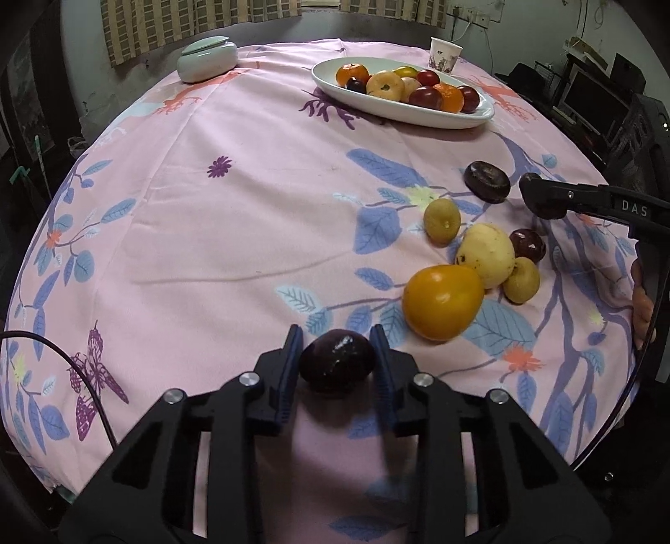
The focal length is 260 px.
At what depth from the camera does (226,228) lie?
0.532ft

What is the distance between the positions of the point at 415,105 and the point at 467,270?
219 millimetres

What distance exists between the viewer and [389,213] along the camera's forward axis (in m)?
0.173

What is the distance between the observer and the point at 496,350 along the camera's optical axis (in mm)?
120

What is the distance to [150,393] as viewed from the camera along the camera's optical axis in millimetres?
97

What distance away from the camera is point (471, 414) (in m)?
0.065

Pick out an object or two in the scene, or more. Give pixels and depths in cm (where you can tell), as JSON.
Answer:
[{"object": "dark purple plum", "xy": [337, 366], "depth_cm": 9.6}, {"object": "white oval plate", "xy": [335, 86], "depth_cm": 22.5}, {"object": "paper cup", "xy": [445, 55]}, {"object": "black cable", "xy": [63, 356]}, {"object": "pale yellow fruit", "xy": [488, 255], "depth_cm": 12.4}, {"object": "pale green lidded jar", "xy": [207, 59]}]

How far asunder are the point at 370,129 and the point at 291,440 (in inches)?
10.32

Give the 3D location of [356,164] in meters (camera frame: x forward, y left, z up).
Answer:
(0.203, -0.018, 0.084)

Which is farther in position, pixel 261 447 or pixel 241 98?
pixel 241 98

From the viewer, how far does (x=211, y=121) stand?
0.249 meters

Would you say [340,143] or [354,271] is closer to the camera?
[354,271]

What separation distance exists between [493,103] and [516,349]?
1.442ft

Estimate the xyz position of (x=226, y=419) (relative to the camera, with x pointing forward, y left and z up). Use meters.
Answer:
(0.059, 0.031, -0.044)

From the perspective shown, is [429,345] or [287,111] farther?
[287,111]

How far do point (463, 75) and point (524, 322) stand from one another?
0.592 meters

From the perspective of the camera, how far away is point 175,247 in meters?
0.153

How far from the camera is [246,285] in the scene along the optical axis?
141 mm
